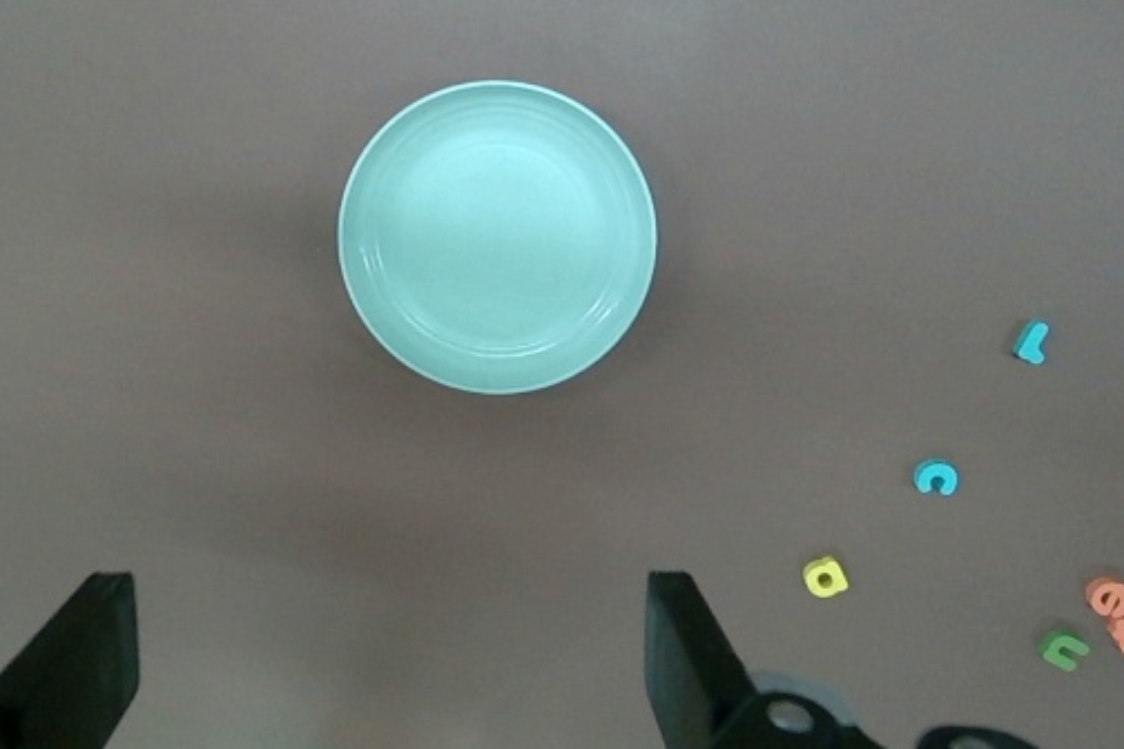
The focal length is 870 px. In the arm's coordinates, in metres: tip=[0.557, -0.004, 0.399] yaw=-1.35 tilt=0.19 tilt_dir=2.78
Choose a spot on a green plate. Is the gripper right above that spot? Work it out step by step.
Green plate: pixel (498, 210)
Where the gripper would land: (496, 209)
Gap right in the image ≈ 0.001 m
Gap up in the image ≈ -0.001 m
Image right, in the arm's axes = (cos(yaw), sin(yaw)) = (cos(-1.35), sin(-1.35)) = (0.219, -0.976)
Image up, in the arm's axes = (-sin(yaw), cos(yaw)) = (0.976, 0.219)
Move = gap right × image right + gap up × image up = 0.001 × (0.219, -0.976) + (-0.001) × (0.976, 0.219) = (-0.001, -0.001) m
New position = tip + move = (0.557, -0.004) + (-0.001, -0.001) = (0.556, -0.005) m
Length of the move = √((-0.001)² + (-0.001)²) = 0.001 m
Lined up (within 0.02 m)? 0.001 < 0.02, so yes
